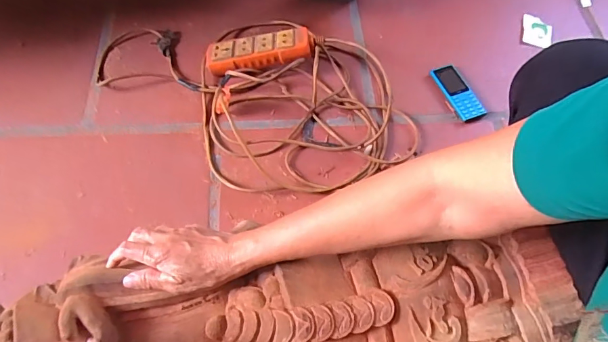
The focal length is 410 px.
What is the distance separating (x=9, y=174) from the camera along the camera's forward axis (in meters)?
0.672

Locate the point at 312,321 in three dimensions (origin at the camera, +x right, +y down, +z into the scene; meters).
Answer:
(0.008, 0.146, 0.396)

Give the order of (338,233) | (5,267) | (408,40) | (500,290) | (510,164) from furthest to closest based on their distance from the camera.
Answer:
1. (408,40)
2. (5,267)
3. (500,290)
4. (338,233)
5. (510,164)

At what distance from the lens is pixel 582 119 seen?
236 mm

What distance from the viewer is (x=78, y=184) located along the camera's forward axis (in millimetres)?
675

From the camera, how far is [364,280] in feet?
1.404

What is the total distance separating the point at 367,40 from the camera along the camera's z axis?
85.2 centimetres

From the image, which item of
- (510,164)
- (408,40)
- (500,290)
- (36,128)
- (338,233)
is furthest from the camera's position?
(408,40)

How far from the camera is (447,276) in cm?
41.6

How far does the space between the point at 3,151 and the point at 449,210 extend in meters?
0.728

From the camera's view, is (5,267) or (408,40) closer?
(5,267)

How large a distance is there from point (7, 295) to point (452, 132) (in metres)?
0.771

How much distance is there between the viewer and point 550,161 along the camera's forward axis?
24.6cm

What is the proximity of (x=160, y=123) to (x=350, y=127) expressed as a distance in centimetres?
34.5

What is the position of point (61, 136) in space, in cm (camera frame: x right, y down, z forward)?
(-42.5, -6.1, 71.8)

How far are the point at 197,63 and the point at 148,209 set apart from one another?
0.998 feet

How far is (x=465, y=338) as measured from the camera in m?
0.398

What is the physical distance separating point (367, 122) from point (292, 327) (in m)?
0.445

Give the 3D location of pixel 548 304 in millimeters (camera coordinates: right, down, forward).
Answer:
(239, 130, 399)

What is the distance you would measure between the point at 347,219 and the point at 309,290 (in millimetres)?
99

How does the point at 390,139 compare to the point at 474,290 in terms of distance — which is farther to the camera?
the point at 390,139

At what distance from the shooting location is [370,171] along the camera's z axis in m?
0.699

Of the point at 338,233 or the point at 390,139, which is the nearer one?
the point at 338,233
